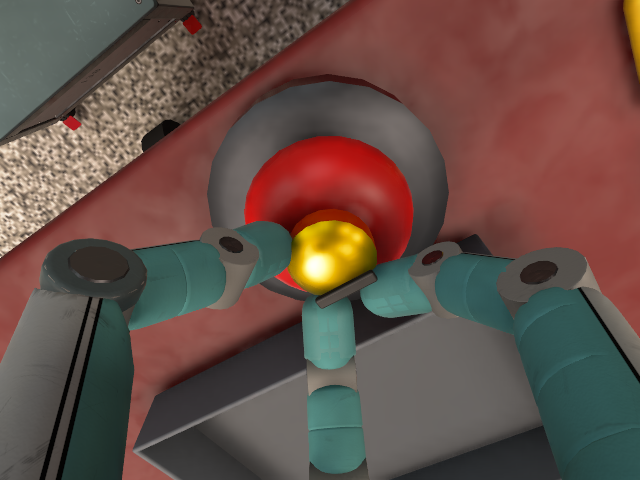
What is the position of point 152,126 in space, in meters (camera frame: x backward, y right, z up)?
(-1.034, -0.444, 0.301)

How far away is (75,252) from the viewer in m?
0.091

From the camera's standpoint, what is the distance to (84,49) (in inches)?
26.49

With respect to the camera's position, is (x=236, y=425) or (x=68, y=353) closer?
(x=68, y=353)

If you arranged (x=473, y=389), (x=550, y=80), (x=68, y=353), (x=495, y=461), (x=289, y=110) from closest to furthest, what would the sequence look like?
(x=68, y=353)
(x=289, y=110)
(x=550, y=80)
(x=473, y=389)
(x=495, y=461)

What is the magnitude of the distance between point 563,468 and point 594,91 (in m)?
0.193

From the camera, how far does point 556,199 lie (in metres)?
0.221

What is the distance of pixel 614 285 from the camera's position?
25.1 centimetres

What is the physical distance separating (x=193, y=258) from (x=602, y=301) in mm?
101

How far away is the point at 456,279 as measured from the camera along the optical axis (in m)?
0.120

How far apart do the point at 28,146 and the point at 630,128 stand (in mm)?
1293

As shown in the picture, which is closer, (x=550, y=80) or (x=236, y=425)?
(x=550, y=80)

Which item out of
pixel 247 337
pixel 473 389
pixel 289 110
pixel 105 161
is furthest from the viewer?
pixel 105 161

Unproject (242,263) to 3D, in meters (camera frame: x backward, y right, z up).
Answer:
(-0.121, -0.024, -0.007)

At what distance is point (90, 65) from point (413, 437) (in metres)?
0.787

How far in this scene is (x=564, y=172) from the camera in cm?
21.3

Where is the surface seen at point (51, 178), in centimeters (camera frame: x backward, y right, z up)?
(-110.2, -75.9, 17.4)

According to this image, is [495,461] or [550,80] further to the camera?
[495,461]

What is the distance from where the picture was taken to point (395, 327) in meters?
0.208

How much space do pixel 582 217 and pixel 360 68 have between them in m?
0.155

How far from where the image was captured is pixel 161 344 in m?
0.272

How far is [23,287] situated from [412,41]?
26.9 centimetres

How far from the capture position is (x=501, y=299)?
0.342ft
